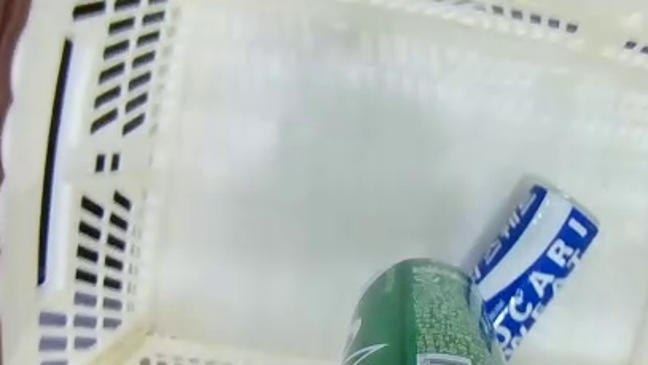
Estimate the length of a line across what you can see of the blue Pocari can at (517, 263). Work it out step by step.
Real size: about 5.3 cm
Endpoints: (491, 245), (557, 291)
Size in the image = sqrt((557 - 491)^2 + (291 - 245)^2) = 80 px
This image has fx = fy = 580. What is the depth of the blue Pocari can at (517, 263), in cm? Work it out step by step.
Depth = focal length * real size / size in the image = 580 * 5.3 / 80 = 38.4 cm
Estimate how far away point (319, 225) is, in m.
0.369
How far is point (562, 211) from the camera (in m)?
0.360
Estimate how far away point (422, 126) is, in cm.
37.0
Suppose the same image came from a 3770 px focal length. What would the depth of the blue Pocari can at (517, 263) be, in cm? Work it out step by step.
Depth = focal length * real size / size in the image = 3770 * 5.3 / 80 = 249.8 cm
